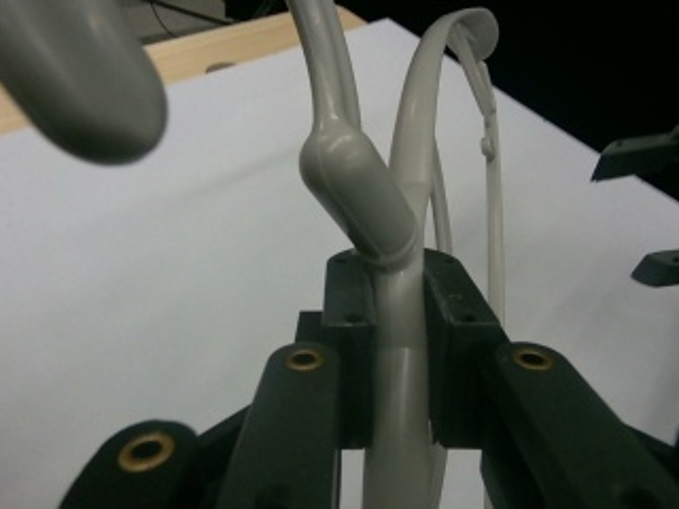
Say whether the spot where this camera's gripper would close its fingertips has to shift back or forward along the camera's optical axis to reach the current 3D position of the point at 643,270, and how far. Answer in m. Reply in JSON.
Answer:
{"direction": "forward", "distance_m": 0.101}

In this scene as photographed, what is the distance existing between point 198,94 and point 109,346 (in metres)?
0.258

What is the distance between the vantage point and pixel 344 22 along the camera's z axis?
0.605 m

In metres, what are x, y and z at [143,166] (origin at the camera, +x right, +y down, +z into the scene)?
(-0.152, -0.069, 0.361)

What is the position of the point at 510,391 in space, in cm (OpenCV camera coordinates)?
(2.4, 1.9, 6.4)

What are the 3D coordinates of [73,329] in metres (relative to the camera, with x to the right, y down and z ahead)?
(-0.155, 0.044, 0.272)

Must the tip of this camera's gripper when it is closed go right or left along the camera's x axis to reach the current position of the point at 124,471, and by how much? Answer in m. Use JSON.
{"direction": "left", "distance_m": 0.038}

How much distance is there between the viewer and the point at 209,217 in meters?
0.344

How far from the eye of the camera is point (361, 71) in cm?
51.3

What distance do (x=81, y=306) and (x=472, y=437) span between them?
0.269 m

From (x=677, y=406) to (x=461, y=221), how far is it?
0.681 feet

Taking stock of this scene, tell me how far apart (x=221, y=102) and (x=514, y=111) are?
12.71 inches

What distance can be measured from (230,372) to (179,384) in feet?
0.095

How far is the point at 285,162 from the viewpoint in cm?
39.8

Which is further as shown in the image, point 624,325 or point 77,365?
point 624,325

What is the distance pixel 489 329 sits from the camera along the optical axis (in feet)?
0.256

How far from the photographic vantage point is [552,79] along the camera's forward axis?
2.881 ft

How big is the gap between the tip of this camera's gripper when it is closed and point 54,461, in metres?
0.215

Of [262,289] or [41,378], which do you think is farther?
[262,289]

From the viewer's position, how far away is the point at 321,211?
1.216ft

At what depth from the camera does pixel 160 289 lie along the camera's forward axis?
299 millimetres

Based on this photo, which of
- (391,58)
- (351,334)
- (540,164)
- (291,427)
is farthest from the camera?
(391,58)

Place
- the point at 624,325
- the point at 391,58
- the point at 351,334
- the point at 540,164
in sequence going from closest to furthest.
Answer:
1. the point at 351,334
2. the point at 624,325
3. the point at 540,164
4. the point at 391,58

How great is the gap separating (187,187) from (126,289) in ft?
0.322

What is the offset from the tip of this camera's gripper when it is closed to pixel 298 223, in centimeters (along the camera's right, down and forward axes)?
(-4.4, -3.1, 24.5)

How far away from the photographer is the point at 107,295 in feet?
0.948

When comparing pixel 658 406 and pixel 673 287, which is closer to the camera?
pixel 658 406
